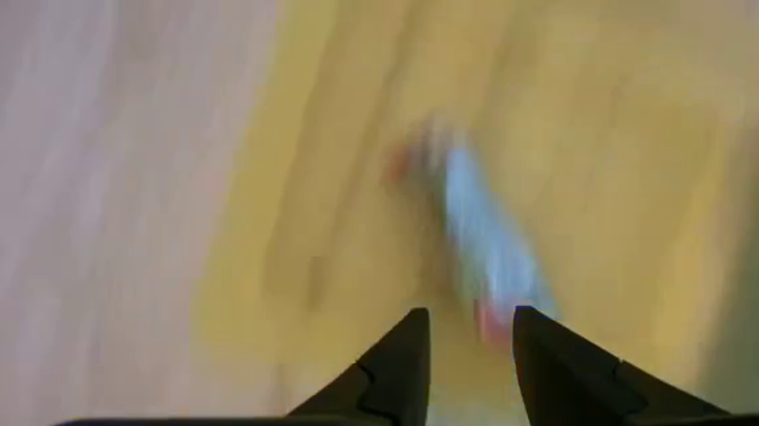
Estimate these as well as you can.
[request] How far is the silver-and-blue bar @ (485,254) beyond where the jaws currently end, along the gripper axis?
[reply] About 11.2cm.
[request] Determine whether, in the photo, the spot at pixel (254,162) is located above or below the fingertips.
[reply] Above.
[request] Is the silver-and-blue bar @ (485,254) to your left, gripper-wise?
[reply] Nope.
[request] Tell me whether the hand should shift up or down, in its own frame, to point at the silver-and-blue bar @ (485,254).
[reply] Down.
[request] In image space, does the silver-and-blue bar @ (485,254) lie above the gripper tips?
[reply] Yep.
